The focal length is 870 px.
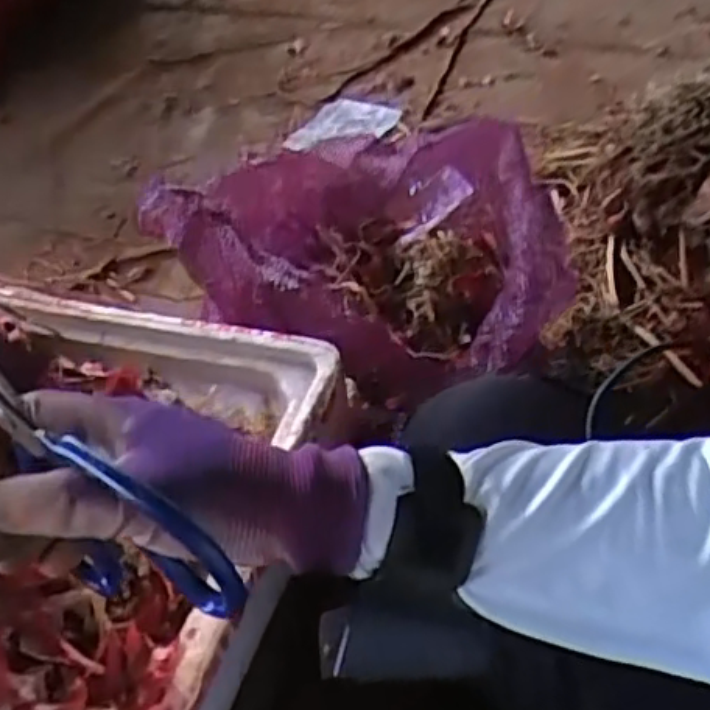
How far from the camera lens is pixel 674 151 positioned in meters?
0.926

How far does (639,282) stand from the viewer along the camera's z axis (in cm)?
94.5

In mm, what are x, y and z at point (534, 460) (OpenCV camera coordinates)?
(79, 46, 388)

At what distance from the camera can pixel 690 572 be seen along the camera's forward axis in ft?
1.208

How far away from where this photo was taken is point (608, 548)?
369 millimetres

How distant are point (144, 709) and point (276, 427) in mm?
195

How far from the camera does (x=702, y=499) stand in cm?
37.8

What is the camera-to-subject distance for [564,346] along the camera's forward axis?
3.051 feet

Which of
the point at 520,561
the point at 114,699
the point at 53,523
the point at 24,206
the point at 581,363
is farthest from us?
the point at 24,206

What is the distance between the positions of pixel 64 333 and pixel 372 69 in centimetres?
119.7

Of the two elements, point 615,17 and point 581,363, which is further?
point 615,17

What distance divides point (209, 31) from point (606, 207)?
117.3cm

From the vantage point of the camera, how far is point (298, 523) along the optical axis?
34.9 centimetres

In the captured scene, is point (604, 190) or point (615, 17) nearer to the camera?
point (604, 190)

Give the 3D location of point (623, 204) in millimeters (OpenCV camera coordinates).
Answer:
(295, -165, 972)

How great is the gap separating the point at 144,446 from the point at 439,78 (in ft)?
4.614

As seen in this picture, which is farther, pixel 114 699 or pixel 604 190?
pixel 604 190

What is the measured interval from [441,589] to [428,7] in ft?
5.669

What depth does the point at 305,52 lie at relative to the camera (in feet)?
5.688

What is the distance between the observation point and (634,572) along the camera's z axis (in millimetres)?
369

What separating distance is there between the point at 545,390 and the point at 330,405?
0.132 m

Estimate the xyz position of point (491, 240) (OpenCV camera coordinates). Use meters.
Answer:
(0.127, -0.107, 0.823)

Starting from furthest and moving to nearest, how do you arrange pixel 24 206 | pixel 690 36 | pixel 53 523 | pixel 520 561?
pixel 690 36, pixel 24 206, pixel 520 561, pixel 53 523
